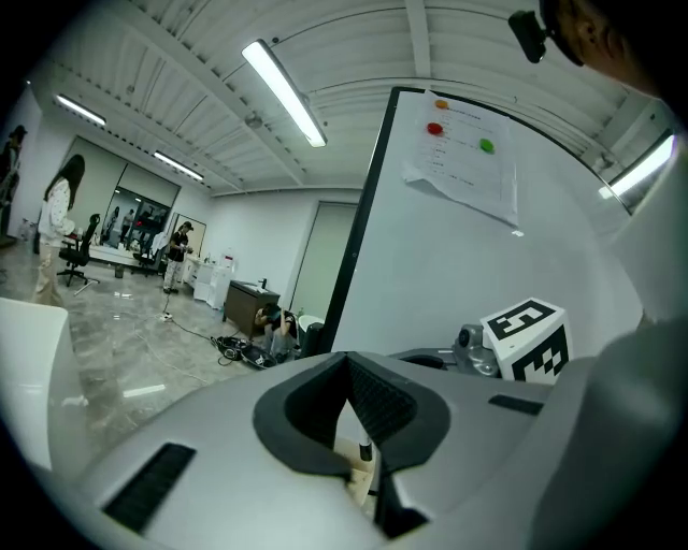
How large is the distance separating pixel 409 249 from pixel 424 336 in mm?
123

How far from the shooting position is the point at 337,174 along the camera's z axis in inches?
99.42

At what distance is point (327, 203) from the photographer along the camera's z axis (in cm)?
288.2

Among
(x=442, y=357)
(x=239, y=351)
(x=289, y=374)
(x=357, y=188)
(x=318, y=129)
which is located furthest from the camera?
(x=357, y=188)

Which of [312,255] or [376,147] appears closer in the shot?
[376,147]

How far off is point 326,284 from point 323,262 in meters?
0.379

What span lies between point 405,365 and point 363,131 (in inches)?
88.65

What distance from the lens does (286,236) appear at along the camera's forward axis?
2981mm

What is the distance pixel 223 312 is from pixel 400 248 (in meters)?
3.723

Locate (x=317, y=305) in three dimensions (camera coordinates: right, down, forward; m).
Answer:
(-0.453, 0.538, 2.737)

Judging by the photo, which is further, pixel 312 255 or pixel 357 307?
pixel 312 255

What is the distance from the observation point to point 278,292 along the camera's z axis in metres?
2.910

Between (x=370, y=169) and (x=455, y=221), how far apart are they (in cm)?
16.1

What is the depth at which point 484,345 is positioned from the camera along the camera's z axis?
4.41 inches

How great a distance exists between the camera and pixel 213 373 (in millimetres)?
1237

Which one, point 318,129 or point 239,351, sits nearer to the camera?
point 318,129

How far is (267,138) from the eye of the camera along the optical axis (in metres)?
1.725

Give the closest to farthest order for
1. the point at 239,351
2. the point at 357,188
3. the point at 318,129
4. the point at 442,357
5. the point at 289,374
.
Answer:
the point at 289,374, the point at 442,357, the point at 318,129, the point at 239,351, the point at 357,188

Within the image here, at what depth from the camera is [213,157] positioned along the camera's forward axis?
237.5 cm

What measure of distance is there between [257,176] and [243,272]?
2.158m

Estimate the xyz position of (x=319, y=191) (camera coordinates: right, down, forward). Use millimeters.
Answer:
(-462, -1585, 2887)

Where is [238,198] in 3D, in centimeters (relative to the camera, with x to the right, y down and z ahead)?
(-274.9, -198.6, 355.4)

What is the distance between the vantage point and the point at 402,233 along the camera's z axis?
22.3 cm
